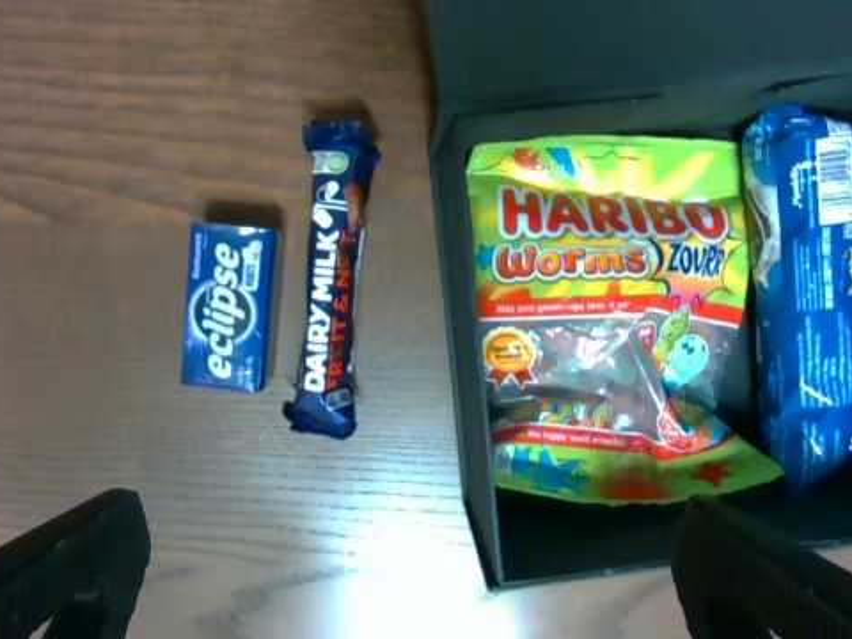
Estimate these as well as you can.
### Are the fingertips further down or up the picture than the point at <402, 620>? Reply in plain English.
In the picture, the fingertips appear further up.

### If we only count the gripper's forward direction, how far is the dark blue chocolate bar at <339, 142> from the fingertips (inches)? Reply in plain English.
In the gripper's forward direction, the gap from the tips to the dark blue chocolate bar at <339, 142> measures 7.6 inches.

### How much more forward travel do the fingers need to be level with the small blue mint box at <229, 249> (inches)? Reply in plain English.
The forward offset of the small blue mint box at <229, 249> from the gripper's fingertips along the approach axis is 7.0 inches.

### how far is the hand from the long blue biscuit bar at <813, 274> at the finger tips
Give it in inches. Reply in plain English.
The gap between the jaw tips and the long blue biscuit bar at <813, 274> is about 9.5 inches.

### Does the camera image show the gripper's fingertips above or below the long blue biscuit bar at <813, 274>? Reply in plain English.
In the camera image, the gripper's fingertips are below the long blue biscuit bar at <813, 274>.

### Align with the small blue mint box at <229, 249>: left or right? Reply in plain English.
Horizontally, the small blue mint box at <229, 249> is offset from the gripper to the left.

